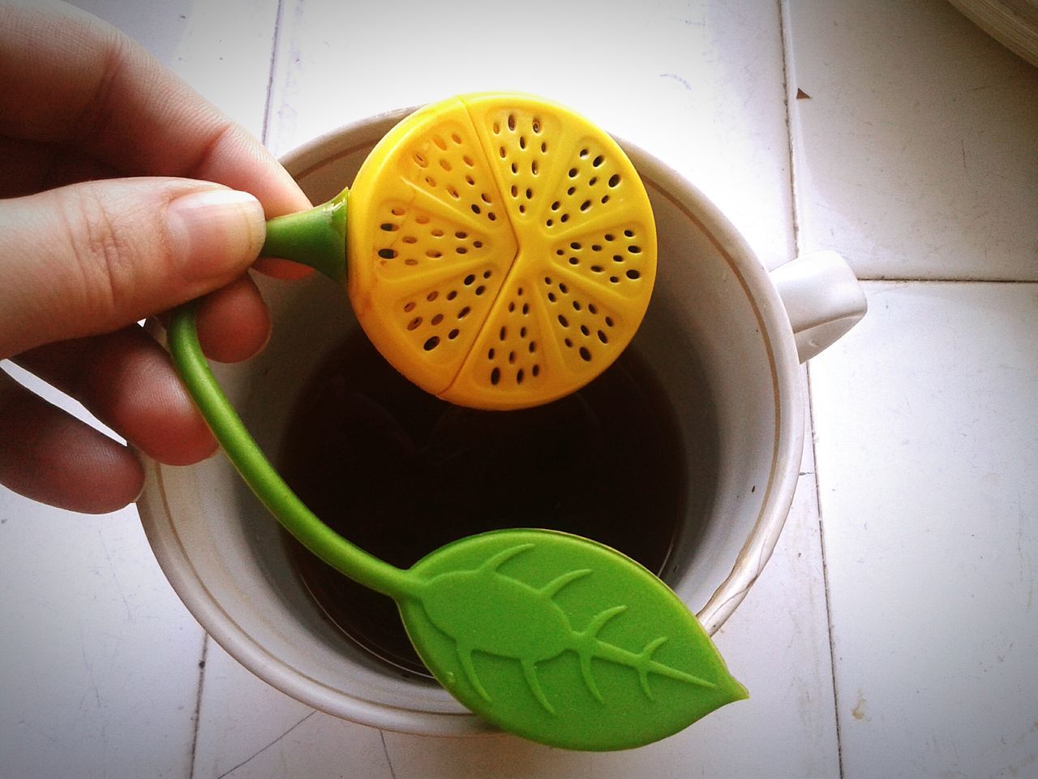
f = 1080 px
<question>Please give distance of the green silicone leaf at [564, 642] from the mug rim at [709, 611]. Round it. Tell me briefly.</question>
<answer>Just about 2 cm.</answer>
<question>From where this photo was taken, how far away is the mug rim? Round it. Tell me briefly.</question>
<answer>Around 15 cm.</answer>
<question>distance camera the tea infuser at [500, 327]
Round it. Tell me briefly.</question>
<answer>Somewhere near 17 cm.</answer>
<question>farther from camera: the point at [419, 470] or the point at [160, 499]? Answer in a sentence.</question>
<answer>The point at [419, 470] is the farther one.</answer>
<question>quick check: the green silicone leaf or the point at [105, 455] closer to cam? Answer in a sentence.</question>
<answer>The green silicone leaf is the nearer one.</answer>
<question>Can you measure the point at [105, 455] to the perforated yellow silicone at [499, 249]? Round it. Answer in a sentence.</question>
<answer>I'd say 8 cm.</answer>
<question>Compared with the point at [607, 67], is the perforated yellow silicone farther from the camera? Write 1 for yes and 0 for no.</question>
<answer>0</answer>
